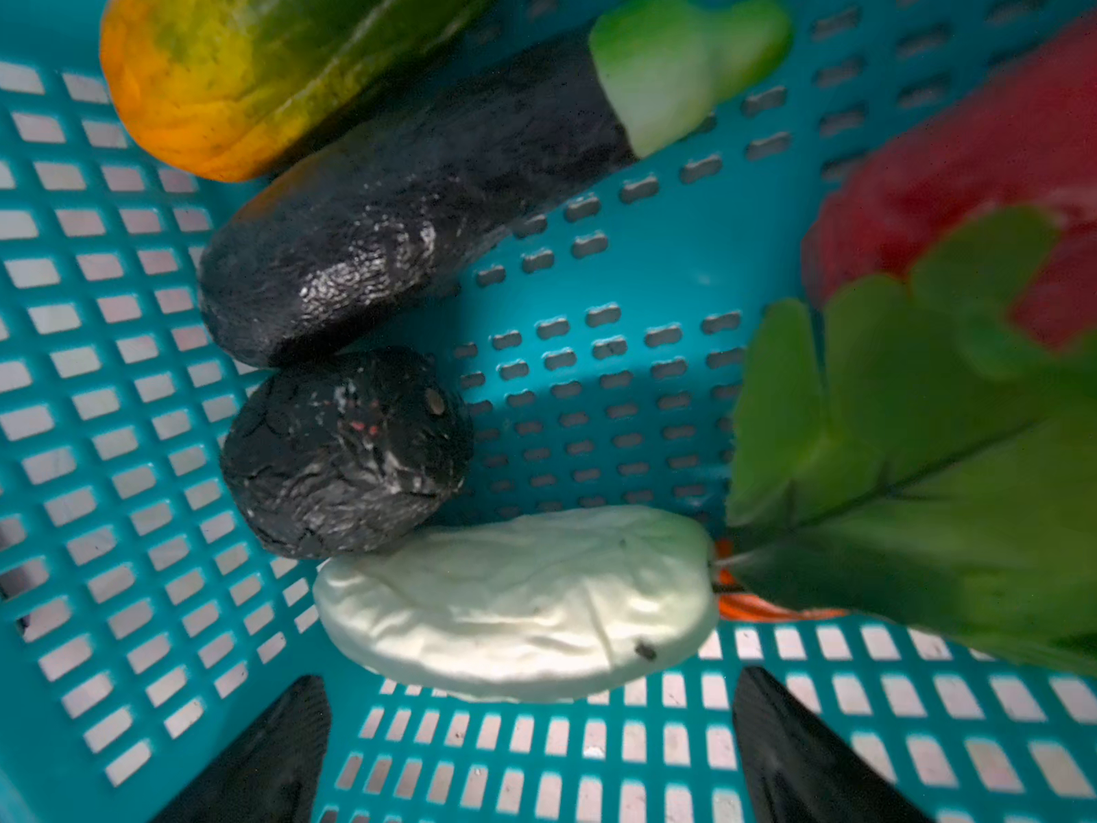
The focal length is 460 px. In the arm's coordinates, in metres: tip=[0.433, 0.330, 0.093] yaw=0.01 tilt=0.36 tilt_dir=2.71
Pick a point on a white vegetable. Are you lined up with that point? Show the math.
White vegetable: pixel (541, 607)
Where the gripper would land: (547, 621)
Offset right in the image ≈ -0.002 m
Offset up in the image ≈ 0.001 m
Image right, in the arm's axes = (cos(yaw), sin(yaw)) = (cos(0.01), sin(0.01)) = (1.000, 0.010)
Image up, in the arm's axes = (-sin(yaw), cos(yaw)) = (-0.010, 1.000)
Move = offset right × image right + offset up × image up = -0.002 × (1.000, 0.010) + 0.001 × (-0.010, 1.000) = (-0.002, 0.001) m
New position = tip + move = (0.433, 0.330) + (-0.002, 0.001) = (0.431, 0.331) m
Length of the move = √((-0.002)² + 0.001²) = 0.002 m
Lined up (within 0.02 m)? 0.002 < 0.02, so yes
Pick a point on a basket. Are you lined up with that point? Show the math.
Basket: pixel (89, 627)
Where the gripper would land: (547, 621)
Offset right in the image ≈ -0.115 m
Offset up in the image ≈ -0.007 m
Image right, in the arm's axes = (cos(yaw), sin(yaw)) = (cos(0.01), sin(0.01)) = (1.000, 0.010)
Image up, in the arm's axes = (-sin(yaw), cos(yaw)) = (-0.010, 1.000)
Move = offset right × image right + offset up × image up = -0.115 × (1.000, 0.010) + (-0.007) × (-0.010, 1.000) = (-0.115, -0.008) m
New position = tip + move = (0.433, 0.330) + (-0.115, -0.008) = (0.318, 0.322) m
Length of the move = √((-0.115)² + (-0.008)²) = 0.115 m
Lined up (within 0.02 m)? 0.115 ≥ 0.02, so no
